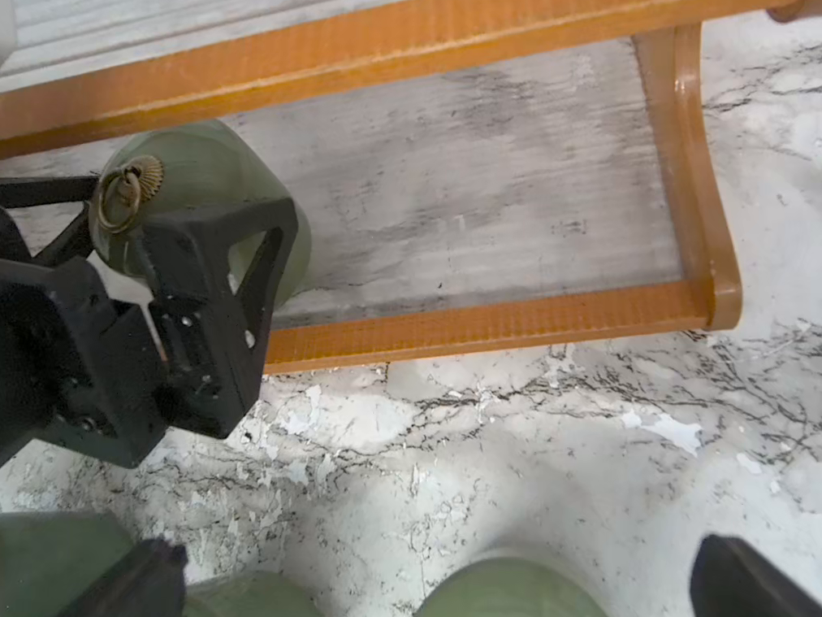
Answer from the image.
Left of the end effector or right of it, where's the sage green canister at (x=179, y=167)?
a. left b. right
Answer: a.
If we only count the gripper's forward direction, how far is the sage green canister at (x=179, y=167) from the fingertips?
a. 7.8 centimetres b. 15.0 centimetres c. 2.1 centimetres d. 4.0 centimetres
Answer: b.
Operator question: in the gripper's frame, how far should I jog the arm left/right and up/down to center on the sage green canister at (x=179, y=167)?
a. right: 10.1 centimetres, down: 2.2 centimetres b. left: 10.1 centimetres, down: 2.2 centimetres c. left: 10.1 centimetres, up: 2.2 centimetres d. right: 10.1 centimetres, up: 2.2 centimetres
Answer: c.
